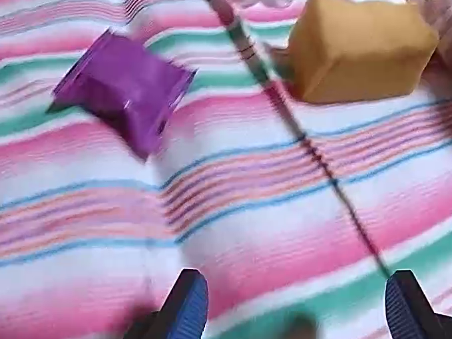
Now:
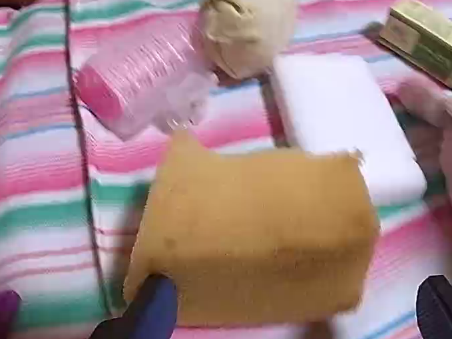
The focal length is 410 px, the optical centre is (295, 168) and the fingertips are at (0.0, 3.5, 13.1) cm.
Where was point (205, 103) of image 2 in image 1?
out of view
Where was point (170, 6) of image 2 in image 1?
out of view
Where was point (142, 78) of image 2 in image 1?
out of view
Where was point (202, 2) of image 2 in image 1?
out of view
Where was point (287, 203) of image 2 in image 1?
[393, 23]
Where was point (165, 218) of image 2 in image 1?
[323, 25]
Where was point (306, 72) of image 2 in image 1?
out of view
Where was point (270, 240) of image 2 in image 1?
[388, 40]
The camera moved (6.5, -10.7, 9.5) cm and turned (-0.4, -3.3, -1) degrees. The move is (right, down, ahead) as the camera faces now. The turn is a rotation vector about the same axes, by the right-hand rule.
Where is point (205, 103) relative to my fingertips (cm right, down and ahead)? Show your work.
In image 1: out of view, so can't triangulate
Depth ≈ 20.5 cm
Right of the camera ≈ -4.6 cm
Down from the camera ≈ -3.4 cm
Offset = (right, down, depth) - fingertips = (-4.6, -3.4, 20.5) - (0.0, 3.5, 13.1) = (-4.6, -6.9, 7.4) cm
Between the fingers? no
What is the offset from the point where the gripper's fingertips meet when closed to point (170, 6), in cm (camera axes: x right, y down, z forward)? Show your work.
In image 1: out of view, so can't triangulate
Depth ≈ 24.4 cm
Right of the camera ≈ -8.2 cm
Down from the camera ≈ -10.6 cm
Offset = (right, down, depth) - fingertips = (-8.2, -10.6, 24.4) - (0.0, 3.5, 13.1) = (-8.2, -14.1, 11.3) cm
Between the fingers? no
